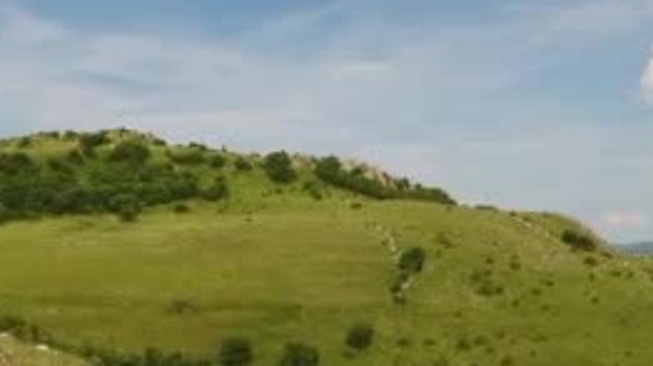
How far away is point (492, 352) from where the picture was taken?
7273 cm

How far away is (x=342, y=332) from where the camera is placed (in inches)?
2980

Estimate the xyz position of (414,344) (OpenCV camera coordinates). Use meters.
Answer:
(7.54, 13.80, 74.40)

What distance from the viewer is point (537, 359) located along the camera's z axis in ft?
234

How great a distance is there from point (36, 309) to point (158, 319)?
994cm

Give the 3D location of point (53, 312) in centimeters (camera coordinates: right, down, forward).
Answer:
(-2278, 1095, 7472)

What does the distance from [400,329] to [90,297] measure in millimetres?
27370

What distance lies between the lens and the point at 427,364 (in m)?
71.0

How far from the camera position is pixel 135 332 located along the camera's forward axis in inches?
2904

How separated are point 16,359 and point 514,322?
178 ft

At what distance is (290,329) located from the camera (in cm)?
7589

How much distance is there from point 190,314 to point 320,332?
11504mm

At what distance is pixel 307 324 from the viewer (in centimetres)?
7662

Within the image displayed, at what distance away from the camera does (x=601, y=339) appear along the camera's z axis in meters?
74.2

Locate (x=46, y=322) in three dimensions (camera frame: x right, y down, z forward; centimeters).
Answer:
(-2266, 1141, 7228)

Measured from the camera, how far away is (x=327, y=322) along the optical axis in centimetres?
7725
